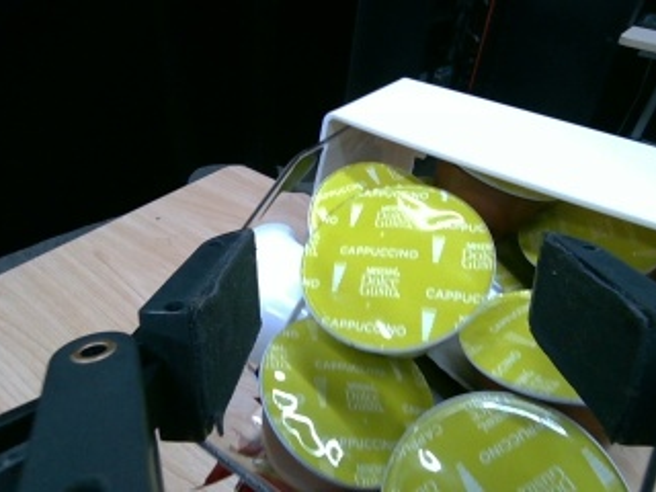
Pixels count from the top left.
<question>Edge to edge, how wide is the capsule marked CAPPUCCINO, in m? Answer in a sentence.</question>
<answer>The true width of the capsule marked CAPPUCCINO is 0.053 meters.</answer>
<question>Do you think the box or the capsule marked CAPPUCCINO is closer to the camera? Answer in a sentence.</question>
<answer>Measured from the camera, the closer of the box and the capsule marked CAPPUCCINO is the capsule marked CAPPUCCINO.</answer>
